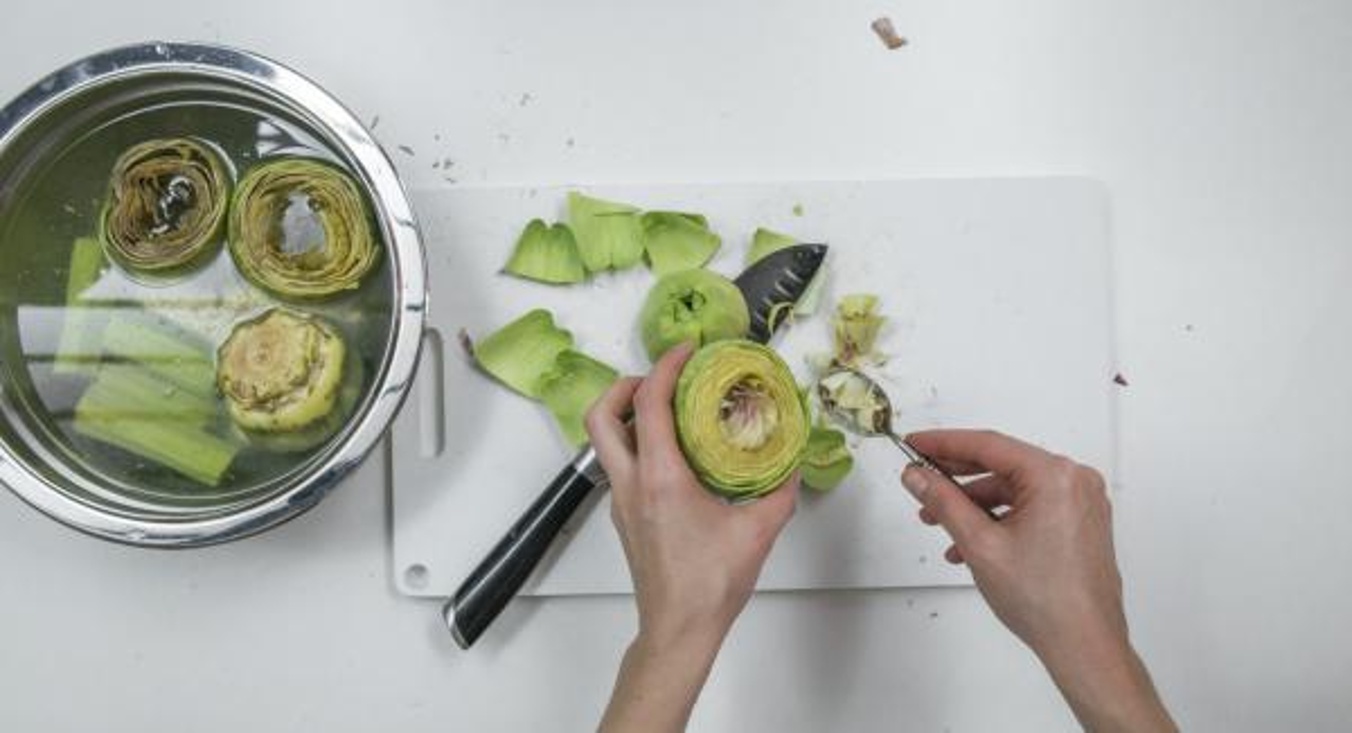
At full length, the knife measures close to 27.5 centimeters.
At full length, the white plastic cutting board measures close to 39.2 centimeters.
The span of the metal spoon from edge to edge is 2.8 centimeters.
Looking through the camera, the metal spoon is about 71.7 centimeters away.
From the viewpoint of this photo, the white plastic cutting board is 73.1 centimeters away.
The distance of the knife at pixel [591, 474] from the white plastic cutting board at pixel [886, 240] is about 20.2 centimeters.
